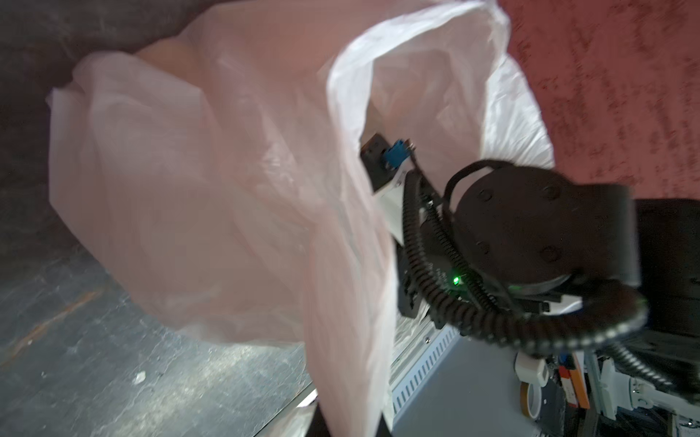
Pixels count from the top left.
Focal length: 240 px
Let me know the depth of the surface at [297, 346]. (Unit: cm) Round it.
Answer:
29 centimetres
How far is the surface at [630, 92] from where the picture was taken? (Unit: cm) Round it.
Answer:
45 centimetres
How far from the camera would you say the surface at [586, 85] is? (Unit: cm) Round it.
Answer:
49 centimetres
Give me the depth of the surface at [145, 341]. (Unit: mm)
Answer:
212 millimetres
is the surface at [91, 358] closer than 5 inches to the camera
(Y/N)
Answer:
N
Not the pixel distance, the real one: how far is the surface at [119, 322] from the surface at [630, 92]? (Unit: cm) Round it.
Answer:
81 centimetres
